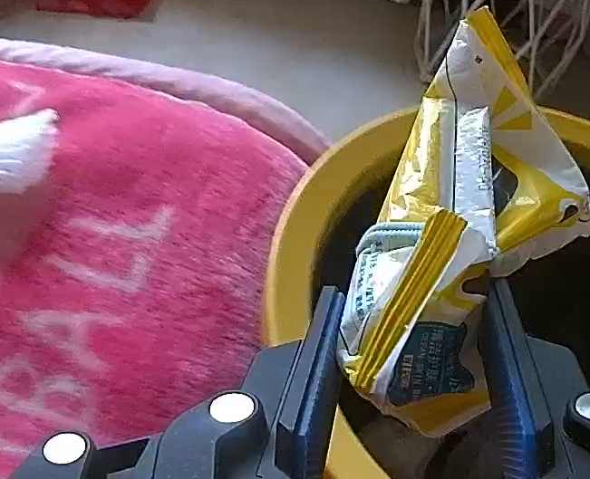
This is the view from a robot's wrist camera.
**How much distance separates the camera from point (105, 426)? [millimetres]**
It's about 201 millimetres away.

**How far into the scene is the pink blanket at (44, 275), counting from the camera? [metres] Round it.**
Approximately 0.24 metres.

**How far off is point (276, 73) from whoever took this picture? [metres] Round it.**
I'd estimate 1.17 metres.

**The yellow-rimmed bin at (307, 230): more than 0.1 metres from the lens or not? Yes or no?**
yes

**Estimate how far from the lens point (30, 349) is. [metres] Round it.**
I'd say 0.21 metres.

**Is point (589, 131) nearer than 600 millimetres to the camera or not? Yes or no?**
yes

